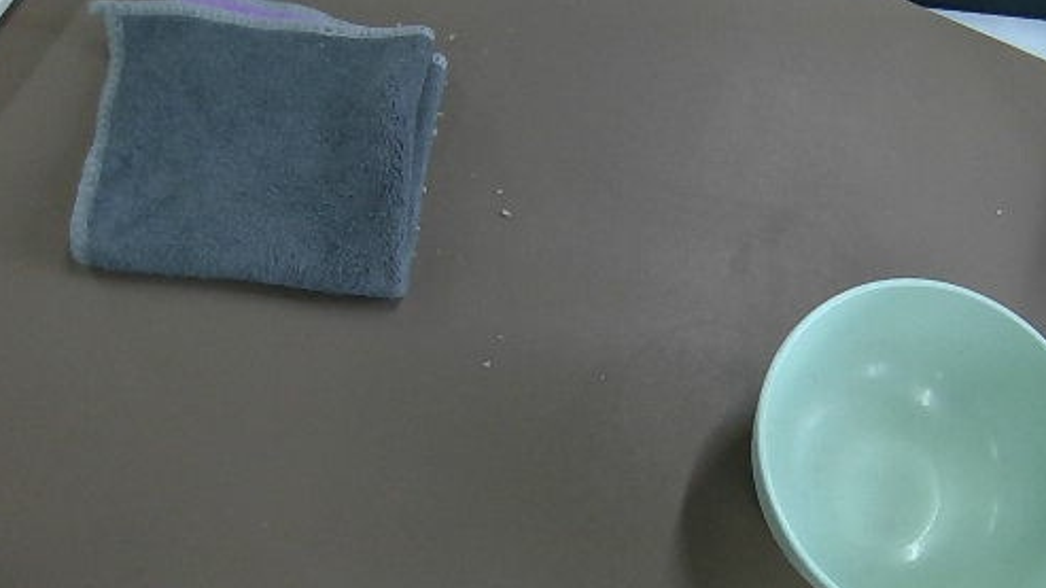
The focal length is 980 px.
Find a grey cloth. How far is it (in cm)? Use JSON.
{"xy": [259, 153], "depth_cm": 38.8}
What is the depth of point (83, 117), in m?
0.388
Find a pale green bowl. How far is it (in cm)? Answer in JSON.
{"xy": [928, 459], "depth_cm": 39.9}
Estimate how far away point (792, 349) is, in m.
0.354
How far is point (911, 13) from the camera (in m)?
0.484
